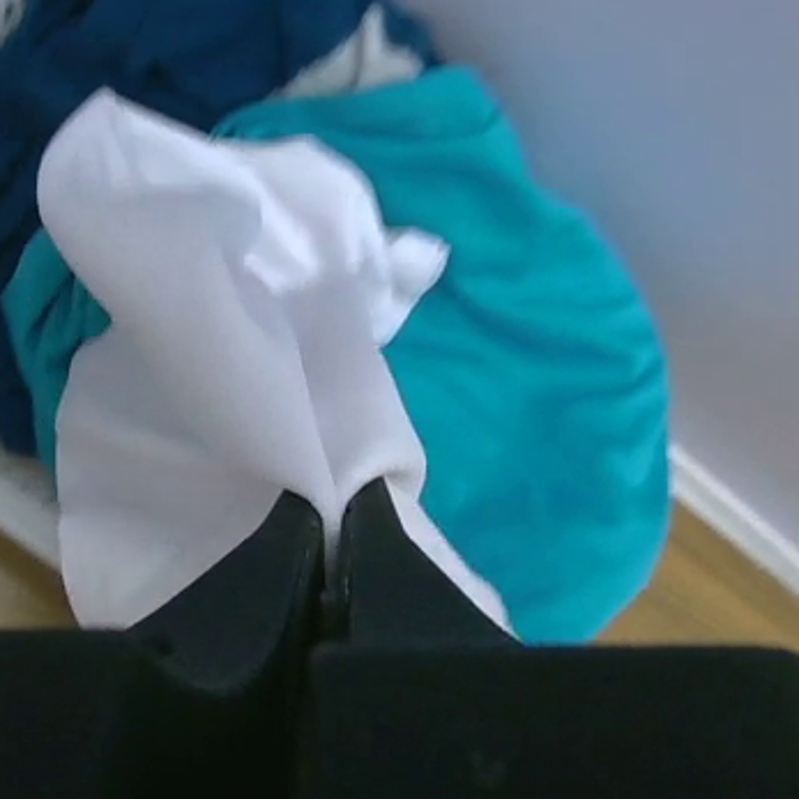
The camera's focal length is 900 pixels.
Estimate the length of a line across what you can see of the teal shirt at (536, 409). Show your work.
Physical size: about 25.1 cm
Opposite edges: (361, 93), (637, 590)
Size in pixels = sqrt((637 - 361)^2 + (590 - 93)^2) = 568 px
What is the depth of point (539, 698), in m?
0.032
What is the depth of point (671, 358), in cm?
52.3
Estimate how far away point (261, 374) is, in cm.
14.2
